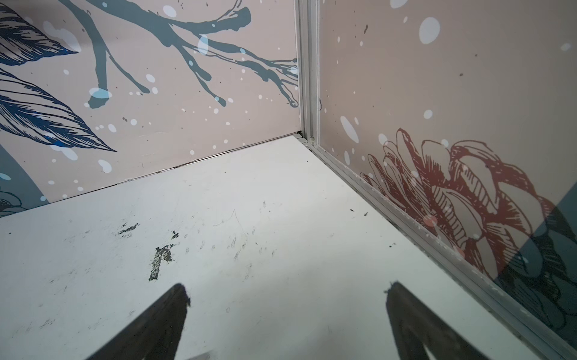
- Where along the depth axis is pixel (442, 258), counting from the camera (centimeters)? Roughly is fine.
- I'd say 27 centimeters.
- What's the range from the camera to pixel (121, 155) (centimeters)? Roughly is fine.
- It's roughly 42 centimeters from the lens.
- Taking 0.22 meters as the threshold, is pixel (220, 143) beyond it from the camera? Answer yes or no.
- Yes
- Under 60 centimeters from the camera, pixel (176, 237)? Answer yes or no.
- Yes
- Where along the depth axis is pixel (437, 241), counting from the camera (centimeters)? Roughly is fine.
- Close to 29 centimeters.
